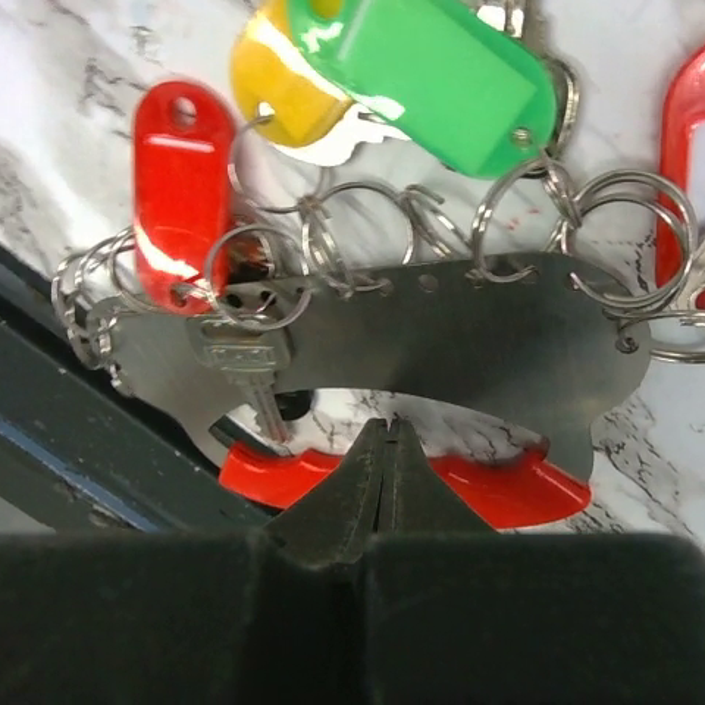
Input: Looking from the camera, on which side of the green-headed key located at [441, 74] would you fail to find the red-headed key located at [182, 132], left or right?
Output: right
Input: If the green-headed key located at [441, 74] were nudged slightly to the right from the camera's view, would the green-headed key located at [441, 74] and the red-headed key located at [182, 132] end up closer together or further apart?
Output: further apart
